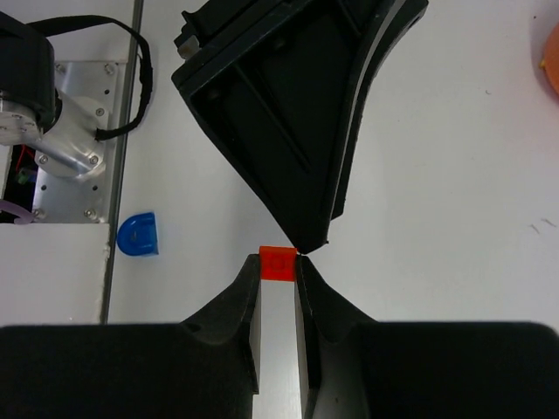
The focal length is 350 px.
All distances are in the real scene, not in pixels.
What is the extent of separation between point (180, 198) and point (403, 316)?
0.276m

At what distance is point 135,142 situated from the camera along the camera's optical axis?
40.7 centimetres

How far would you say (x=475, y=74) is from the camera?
0.411 metres

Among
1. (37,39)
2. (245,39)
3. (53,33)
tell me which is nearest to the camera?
(245,39)

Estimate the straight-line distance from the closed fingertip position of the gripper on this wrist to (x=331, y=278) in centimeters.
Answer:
23.3

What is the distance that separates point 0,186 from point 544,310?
62.3 cm

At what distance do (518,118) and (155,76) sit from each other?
43.9cm

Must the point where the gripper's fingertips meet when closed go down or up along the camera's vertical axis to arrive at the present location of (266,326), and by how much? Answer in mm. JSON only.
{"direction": "down", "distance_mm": 97}

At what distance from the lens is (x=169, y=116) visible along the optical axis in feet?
1.350

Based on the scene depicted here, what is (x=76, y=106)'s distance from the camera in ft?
1.191

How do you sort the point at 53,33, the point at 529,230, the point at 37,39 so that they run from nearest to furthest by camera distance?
the point at 37,39 < the point at 53,33 < the point at 529,230

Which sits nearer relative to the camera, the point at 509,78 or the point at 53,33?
the point at 53,33

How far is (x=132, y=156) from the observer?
403 millimetres

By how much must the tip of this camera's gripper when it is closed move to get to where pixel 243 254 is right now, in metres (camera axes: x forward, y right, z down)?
(0.230, -0.044, 0.023)

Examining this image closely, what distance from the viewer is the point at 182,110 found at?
41.3 centimetres

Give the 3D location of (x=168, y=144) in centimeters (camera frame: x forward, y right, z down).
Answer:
(40.5, -13.9, -8.2)

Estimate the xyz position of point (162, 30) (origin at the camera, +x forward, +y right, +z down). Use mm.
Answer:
(434, -158, -234)

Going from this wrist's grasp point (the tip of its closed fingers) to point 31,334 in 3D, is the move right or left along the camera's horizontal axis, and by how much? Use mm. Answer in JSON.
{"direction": "left", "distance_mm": 22}

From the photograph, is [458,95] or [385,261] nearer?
[385,261]

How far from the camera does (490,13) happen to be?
426 millimetres

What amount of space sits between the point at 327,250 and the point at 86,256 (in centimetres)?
26.7

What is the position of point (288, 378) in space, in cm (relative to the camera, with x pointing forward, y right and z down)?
(35.3, 0.3, 17.0)

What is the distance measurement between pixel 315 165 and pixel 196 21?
68 millimetres

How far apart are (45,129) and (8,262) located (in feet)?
0.555

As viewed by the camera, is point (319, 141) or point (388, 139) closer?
point (319, 141)

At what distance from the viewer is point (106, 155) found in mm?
395

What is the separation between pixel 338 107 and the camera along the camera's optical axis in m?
0.125
